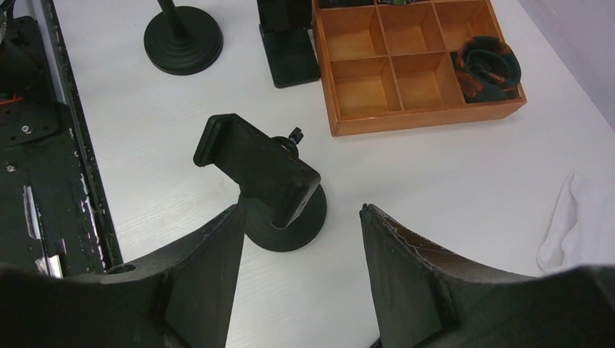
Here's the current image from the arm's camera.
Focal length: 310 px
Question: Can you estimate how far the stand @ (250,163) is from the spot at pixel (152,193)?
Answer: 27.0 cm

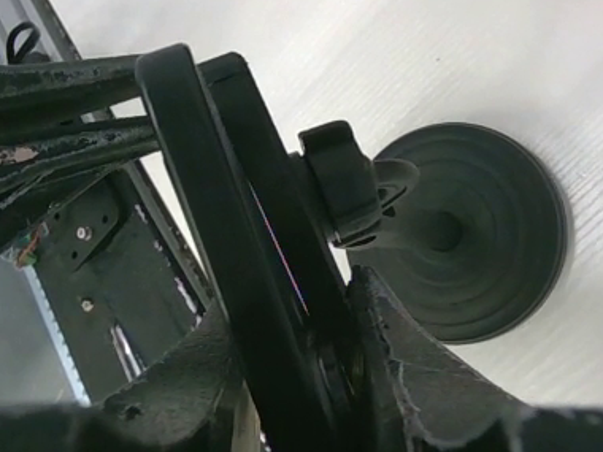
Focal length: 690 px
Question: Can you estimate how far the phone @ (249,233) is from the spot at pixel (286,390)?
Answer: 2.0 cm

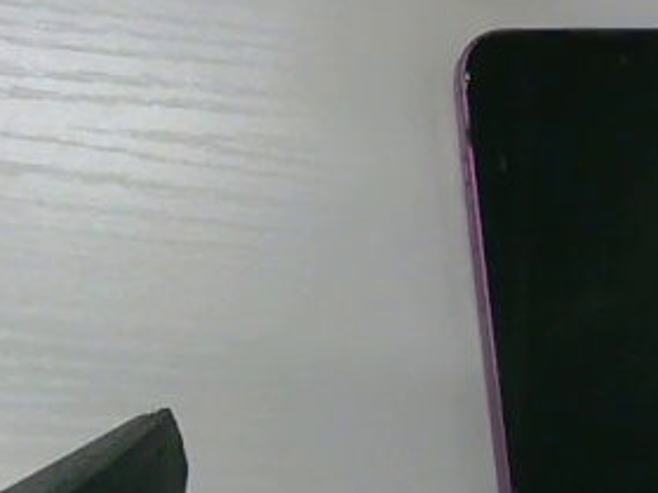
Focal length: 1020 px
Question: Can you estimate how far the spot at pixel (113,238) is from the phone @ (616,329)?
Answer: 11.7 cm

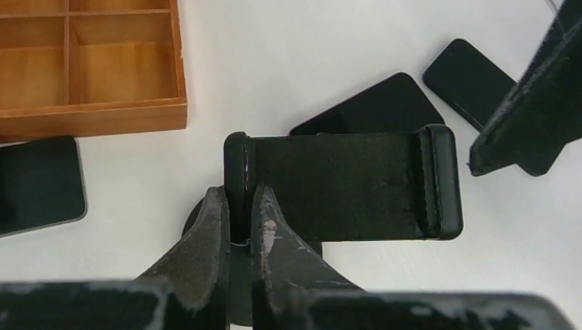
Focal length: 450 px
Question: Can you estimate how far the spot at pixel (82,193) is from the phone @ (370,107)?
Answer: 26.0 cm

